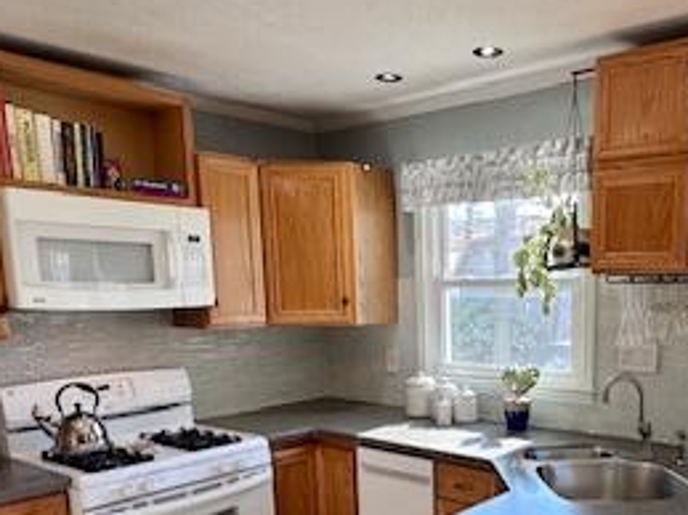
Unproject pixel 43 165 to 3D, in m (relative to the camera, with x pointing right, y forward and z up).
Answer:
(-1.04, 2.99, 0.28)

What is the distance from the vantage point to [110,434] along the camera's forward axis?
3.17 metres

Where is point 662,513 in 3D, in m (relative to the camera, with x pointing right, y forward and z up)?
(0.87, 1.71, -0.69)

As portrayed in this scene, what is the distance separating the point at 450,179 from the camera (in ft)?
11.2

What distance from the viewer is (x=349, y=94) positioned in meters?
3.57

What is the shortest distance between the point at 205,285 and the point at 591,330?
1.67 metres

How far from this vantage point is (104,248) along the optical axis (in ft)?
10.00

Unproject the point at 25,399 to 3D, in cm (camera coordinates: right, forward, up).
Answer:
(-120, 301, -59)

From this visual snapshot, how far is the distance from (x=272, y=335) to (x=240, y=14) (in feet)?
5.94

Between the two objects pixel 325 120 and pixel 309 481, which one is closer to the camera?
pixel 309 481

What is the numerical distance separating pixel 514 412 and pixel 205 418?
1593 mm

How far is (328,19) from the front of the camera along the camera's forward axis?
2.61 m

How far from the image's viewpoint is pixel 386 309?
12.0 ft

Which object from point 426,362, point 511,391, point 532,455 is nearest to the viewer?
point 532,455

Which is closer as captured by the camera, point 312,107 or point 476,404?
point 476,404

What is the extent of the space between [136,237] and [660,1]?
2097mm

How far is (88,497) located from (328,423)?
1.16 metres

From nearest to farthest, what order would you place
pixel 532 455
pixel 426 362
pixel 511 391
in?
1. pixel 532 455
2. pixel 511 391
3. pixel 426 362

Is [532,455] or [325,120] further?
[325,120]

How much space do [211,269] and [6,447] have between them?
41.5 inches

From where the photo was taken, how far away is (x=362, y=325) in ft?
12.2

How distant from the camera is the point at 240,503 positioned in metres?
2.89

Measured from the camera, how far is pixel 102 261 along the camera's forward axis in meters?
3.04
